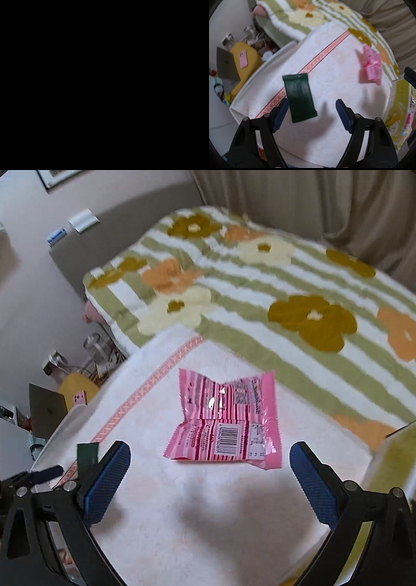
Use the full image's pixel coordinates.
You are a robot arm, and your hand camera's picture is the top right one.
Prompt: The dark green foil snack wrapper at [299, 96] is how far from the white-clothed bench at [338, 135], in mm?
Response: 134 millimeters

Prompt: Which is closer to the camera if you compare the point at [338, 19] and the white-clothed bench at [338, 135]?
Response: the white-clothed bench at [338, 135]

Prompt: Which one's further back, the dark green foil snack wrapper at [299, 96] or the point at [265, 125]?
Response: the dark green foil snack wrapper at [299, 96]

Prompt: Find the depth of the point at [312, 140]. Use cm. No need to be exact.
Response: 14 centimeters

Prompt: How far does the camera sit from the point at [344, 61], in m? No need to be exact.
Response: 0.20 meters

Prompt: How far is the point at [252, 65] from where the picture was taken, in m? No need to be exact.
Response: 0.45 meters

